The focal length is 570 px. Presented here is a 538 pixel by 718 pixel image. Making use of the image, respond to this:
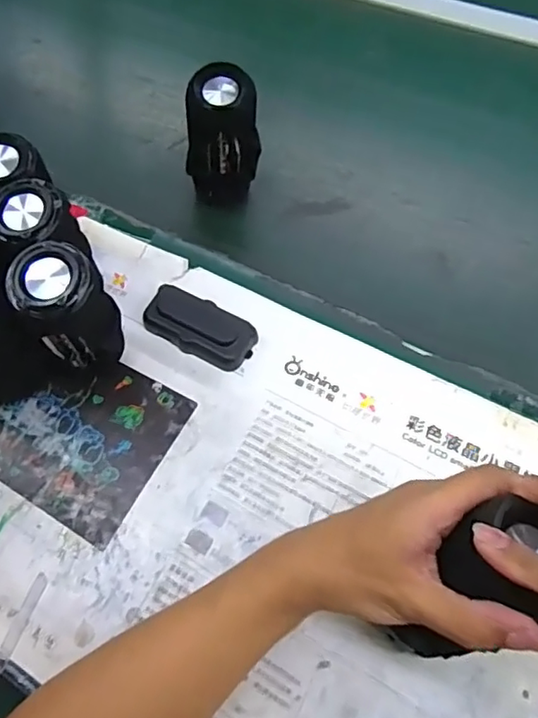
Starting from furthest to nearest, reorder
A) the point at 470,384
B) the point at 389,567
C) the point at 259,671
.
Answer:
1. the point at 470,384
2. the point at 259,671
3. the point at 389,567

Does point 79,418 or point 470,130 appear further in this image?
point 470,130

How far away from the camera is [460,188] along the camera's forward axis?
2.629ft

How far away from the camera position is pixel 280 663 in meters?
0.426

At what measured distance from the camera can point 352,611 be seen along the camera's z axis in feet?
1.149

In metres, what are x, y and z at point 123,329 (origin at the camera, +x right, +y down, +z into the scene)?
(-0.140, -0.029, 0.524)

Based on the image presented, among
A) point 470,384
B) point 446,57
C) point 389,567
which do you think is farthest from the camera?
point 446,57

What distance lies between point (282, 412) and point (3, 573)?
0.265 meters

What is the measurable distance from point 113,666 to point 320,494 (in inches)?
7.97

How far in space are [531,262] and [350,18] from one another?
0.408 metres

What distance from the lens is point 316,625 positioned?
0.439 meters

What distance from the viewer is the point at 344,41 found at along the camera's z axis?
2.508 ft

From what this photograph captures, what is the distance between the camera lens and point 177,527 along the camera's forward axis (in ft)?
1.514

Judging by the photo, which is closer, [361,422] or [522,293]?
[361,422]

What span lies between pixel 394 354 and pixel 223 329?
158mm

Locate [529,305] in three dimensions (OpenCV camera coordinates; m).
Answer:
(0.346, -0.076, 0.813)

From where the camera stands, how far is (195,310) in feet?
1.730

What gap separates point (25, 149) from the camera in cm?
45.3

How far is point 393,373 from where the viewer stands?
528 millimetres

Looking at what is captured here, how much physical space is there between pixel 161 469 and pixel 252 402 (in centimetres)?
9.9

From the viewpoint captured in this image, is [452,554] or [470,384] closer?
[452,554]

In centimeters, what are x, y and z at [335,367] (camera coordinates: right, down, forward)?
(5.8, 0.7, 53.1)

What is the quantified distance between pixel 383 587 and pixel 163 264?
0.361 metres
